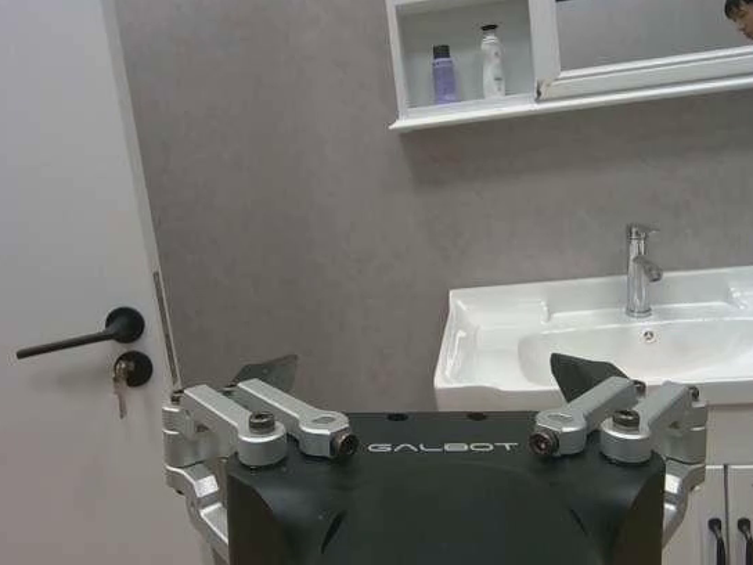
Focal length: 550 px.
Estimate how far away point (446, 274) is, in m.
0.913
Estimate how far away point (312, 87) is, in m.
0.884
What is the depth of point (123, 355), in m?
0.542
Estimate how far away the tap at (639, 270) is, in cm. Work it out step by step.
Physical span ≈ 4.9 cm
Edge pixels: (627, 270), (662, 270)
Span in the image = 662 - 627 = 35 px
Distance from the camera = focal length × physical span / span in the image = 550 × 4.9 / 35 = 77.0 cm
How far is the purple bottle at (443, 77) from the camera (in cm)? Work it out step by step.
Physical span ≈ 8.3 cm
Edge pixels: (441, 44), (446, 102)
Span in the image = √((446 - 441)² + (102 - 44)²) = 58 px
Distance from the camera = focal length × physical span / span in the image = 550 × 8.3 / 58 = 78.7 cm
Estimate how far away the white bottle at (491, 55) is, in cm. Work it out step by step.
Physical span ≈ 10.2 cm
Edge pixels: (490, 25), (494, 97)
Span in the image = √((494 - 490)² + (97 - 25)²) = 72 px
Distance from the camera = focal length × physical span / span in the image = 550 × 10.2 / 72 = 77.9 cm
